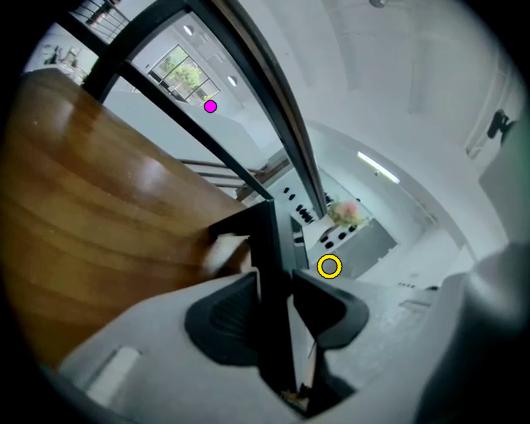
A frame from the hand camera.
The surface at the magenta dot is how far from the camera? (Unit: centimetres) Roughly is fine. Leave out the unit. 416
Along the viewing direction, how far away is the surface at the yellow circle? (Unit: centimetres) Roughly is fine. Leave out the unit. 281
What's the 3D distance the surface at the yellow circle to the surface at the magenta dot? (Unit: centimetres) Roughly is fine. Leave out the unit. 723
